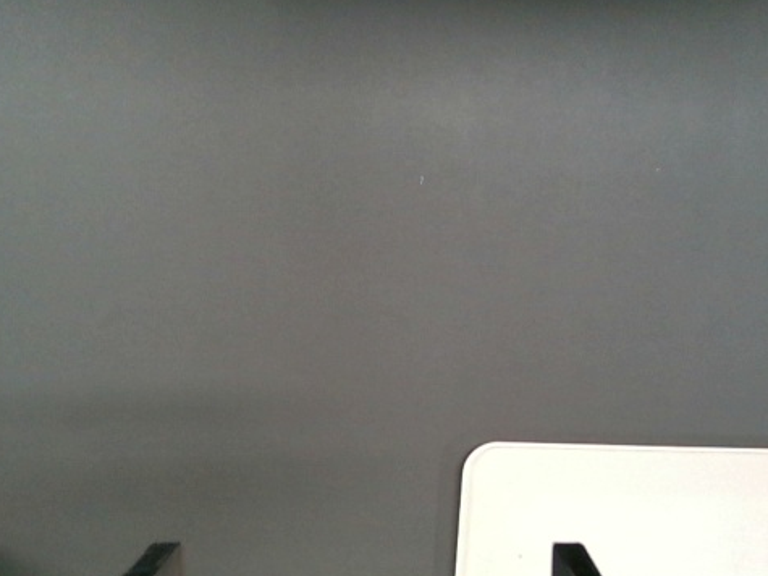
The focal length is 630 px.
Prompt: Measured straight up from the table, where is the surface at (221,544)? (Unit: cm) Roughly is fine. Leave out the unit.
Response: 0

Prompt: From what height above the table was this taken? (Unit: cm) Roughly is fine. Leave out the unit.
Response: 58

